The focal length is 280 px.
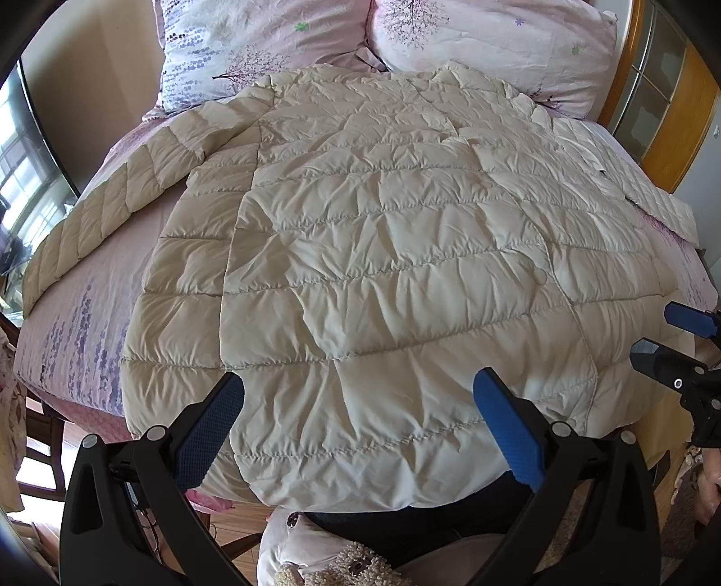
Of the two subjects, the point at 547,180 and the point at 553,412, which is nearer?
the point at 553,412

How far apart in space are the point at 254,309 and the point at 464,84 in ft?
1.523

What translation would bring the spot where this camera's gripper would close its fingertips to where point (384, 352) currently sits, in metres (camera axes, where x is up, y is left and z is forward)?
(0.006, -0.013, 0.002)

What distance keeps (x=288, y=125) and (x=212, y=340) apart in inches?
9.28

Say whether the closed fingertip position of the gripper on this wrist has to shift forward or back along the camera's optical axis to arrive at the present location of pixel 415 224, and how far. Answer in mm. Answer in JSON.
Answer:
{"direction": "forward", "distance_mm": 37}

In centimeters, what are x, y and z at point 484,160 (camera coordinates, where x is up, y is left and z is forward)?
(11.9, -11.3, 21.0)

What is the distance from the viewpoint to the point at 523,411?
0.236 ft

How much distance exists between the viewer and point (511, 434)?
72 millimetres

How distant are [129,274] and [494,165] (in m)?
0.339

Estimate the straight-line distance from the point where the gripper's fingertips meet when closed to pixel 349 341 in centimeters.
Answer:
1.3

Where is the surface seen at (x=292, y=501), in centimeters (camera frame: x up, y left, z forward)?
(-10.7, 3.4, 11.0)

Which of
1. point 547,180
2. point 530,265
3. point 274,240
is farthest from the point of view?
point 547,180

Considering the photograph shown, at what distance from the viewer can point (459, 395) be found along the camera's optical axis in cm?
11.7

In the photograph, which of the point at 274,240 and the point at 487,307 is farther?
the point at 274,240

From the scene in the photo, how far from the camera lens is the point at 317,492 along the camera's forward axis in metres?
0.108

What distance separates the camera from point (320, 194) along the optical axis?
0.184 metres

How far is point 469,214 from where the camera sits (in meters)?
0.169

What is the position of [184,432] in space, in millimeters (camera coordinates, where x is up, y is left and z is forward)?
(-42, 53, 65)

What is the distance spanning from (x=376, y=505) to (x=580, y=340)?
0.141 meters

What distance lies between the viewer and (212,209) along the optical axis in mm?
181

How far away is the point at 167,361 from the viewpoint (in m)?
0.128

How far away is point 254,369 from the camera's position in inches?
5.12

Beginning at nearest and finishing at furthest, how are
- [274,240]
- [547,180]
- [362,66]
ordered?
1. [274,240]
2. [547,180]
3. [362,66]

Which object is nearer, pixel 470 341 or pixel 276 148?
pixel 470 341

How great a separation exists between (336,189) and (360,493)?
0.187 metres

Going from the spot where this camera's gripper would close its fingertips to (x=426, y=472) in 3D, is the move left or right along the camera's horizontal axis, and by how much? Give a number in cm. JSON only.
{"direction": "right", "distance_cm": 3.1}

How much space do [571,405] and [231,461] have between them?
180 mm
